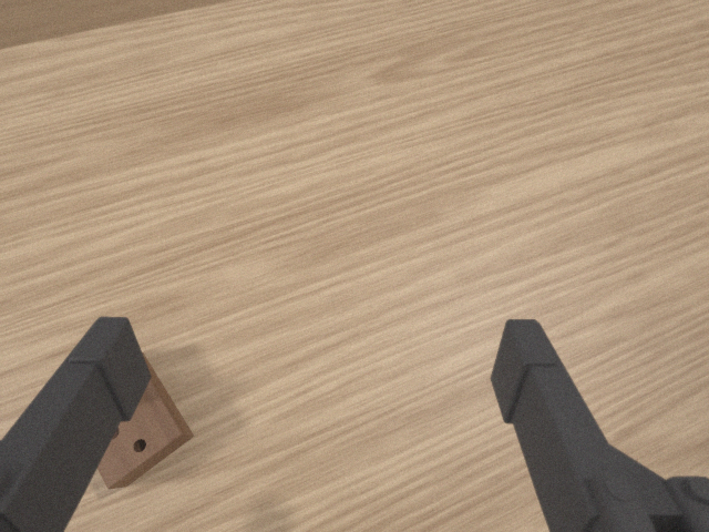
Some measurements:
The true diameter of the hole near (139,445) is 7 mm.
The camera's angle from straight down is 24 deg.
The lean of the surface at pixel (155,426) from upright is 90 deg.
